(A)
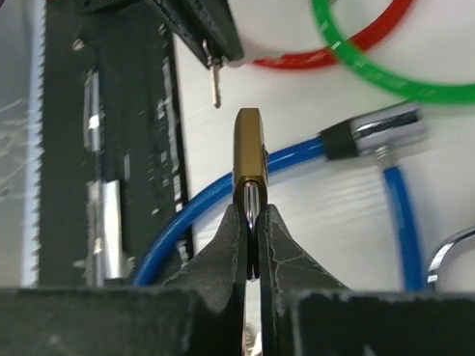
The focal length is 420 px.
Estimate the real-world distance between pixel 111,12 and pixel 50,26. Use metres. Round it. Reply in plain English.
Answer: Around 0.06 metres.
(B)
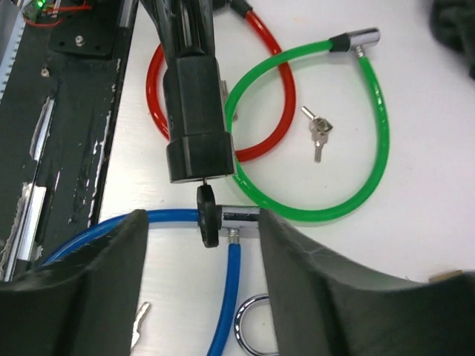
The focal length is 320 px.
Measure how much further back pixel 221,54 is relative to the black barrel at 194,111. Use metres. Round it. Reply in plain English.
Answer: Estimated 0.26 metres.
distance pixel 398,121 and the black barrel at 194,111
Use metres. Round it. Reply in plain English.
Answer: 0.34 metres or so.
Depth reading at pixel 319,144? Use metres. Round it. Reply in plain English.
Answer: The depth is 0.36 metres.
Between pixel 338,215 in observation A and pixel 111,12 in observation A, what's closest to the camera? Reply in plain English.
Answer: Pretty sure it's pixel 338,215 in observation A.
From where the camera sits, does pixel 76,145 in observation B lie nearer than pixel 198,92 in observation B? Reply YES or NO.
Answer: NO
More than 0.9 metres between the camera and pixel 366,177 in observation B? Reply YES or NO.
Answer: NO
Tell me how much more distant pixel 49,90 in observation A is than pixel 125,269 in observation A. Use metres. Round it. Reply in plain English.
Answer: Roughly 0.07 metres farther from the camera.
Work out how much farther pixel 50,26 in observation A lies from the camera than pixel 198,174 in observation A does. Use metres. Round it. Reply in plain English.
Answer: Around 0.09 metres, I think.
